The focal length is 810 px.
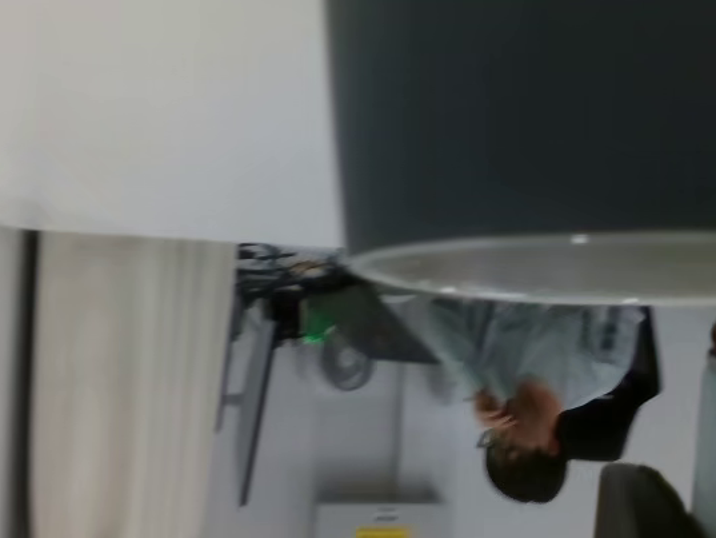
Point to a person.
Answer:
[538,421]

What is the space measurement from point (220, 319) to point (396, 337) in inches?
51.79

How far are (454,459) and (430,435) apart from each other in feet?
0.49

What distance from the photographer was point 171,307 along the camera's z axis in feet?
2.61

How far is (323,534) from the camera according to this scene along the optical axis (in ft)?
11.56

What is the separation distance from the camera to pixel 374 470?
11.668 ft

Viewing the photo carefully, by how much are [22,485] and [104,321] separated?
0.612 ft

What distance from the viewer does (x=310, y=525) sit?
352.6cm

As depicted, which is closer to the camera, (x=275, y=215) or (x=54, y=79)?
(x=54, y=79)

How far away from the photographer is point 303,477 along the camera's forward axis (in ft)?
11.61

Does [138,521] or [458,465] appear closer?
[138,521]

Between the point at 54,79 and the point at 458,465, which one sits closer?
the point at 54,79

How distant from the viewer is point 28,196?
52.9 cm

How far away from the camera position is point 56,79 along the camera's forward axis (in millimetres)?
301

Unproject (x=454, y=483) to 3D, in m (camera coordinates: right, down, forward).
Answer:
(0.425, 0.953, 3.566)

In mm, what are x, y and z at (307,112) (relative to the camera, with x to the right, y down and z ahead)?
(-20, -62, 327)

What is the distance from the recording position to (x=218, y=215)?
1.831ft

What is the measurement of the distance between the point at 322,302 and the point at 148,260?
1.50 metres
